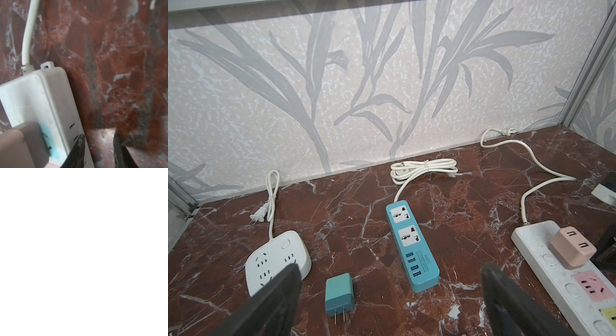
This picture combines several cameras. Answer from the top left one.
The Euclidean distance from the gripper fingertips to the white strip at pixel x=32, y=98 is 7 cm.
